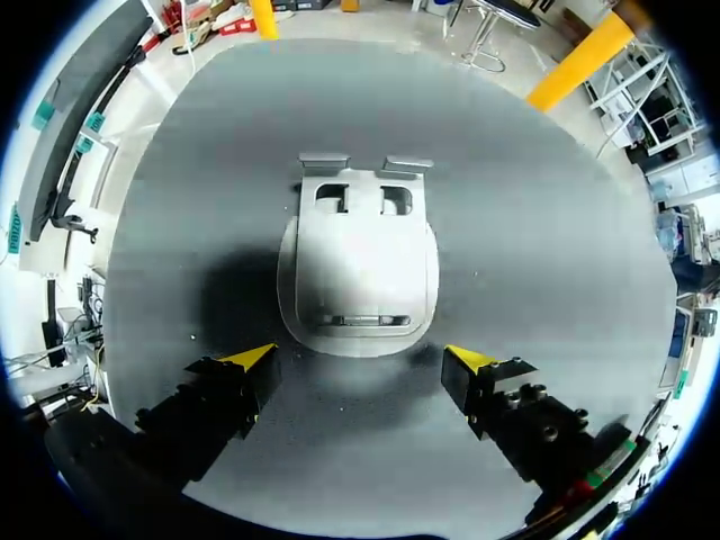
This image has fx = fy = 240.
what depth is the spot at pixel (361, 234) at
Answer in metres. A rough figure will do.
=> 0.10
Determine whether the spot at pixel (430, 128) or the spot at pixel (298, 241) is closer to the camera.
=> spot at pixel (298, 241)
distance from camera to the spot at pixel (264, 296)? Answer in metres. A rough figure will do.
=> 0.12
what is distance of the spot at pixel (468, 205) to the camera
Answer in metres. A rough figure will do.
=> 0.13
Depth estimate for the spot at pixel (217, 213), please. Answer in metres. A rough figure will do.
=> 0.12
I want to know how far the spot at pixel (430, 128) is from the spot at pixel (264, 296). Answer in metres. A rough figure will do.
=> 0.14
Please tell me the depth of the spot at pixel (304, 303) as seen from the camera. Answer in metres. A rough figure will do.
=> 0.10
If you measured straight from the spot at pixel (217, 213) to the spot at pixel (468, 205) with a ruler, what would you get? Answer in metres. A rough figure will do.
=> 0.15
